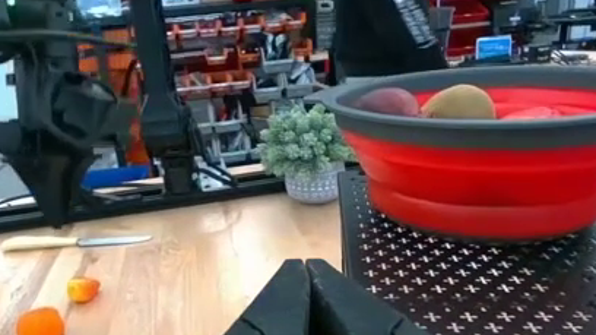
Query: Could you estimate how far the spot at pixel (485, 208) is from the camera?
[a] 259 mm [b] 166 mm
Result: a
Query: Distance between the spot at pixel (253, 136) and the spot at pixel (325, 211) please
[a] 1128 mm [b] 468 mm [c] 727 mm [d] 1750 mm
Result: d
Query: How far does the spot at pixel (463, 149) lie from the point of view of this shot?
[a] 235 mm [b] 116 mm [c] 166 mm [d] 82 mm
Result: a
